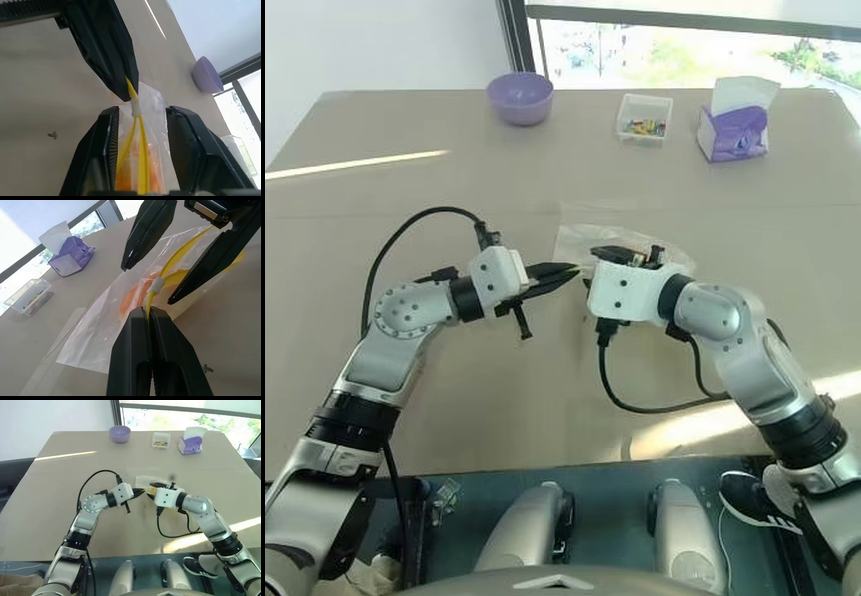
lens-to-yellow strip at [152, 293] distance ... 95 mm.
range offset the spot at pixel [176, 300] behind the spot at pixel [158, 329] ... 42 mm.
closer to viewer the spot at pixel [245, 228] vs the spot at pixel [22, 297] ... The spot at pixel [245, 228].
